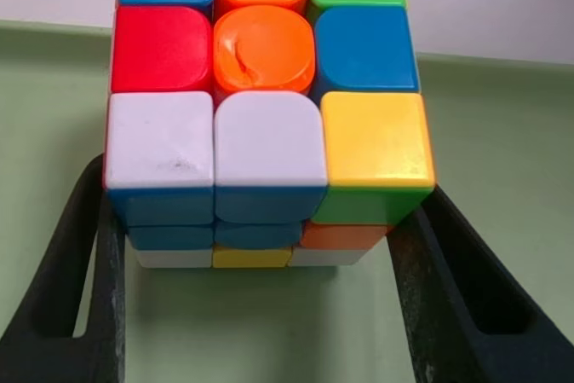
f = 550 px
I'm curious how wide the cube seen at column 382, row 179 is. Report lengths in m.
roughly 0.02 m
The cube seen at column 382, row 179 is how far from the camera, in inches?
roughly 4 in
